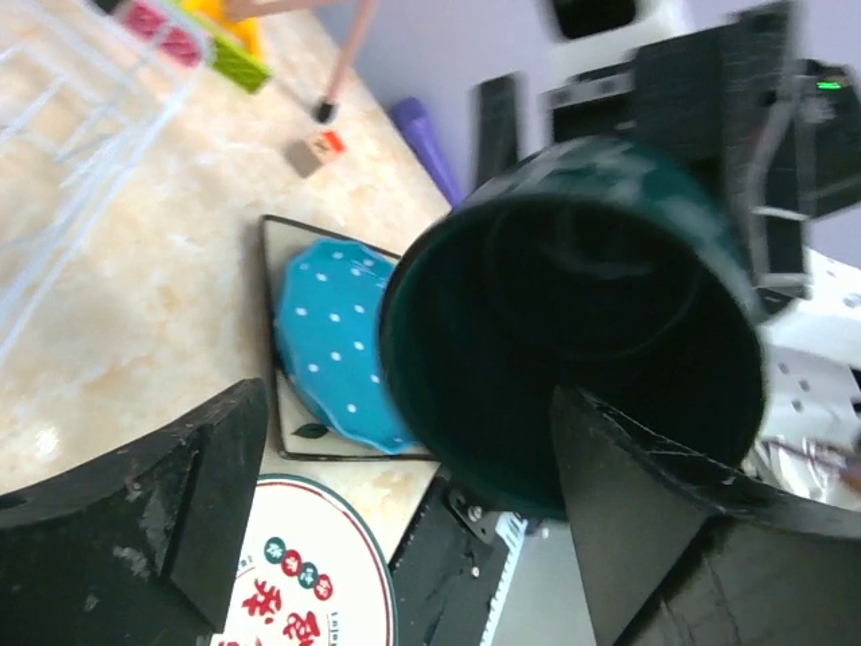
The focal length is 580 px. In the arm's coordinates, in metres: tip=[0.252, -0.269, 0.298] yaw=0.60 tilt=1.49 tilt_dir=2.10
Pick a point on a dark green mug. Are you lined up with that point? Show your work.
Dark green mug: pixel (579, 310)
Going straight down, the gripper lands at: (405, 398)
Gap right in the image ≈ 0.056 m
Gap up in the image ≈ 0.043 m
Image right, in the arm's axes = (cos(yaw), sin(yaw)) = (cos(0.60), sin(0.60)) = (0.825, 0.565)
Image up, in the arm's axes = (-sin(yaw), cos(yaw)) = (-0.565, 0.825)
Move = gap right · image right + gap up · image up = 0.056 · (0.825, 0.565) + 0.043 · (-0.565, 0.825) = (0.022, 0.067) m
Goal = tip + move = (0.252, -0.269) + (0.022, 0.067) = (0.274, -0.202) m
Length of the move = √(0.022² + 0.067²) = 0.071 m
Lined up (within 0.02 m)? 0.071 ≥ 0.02, so no
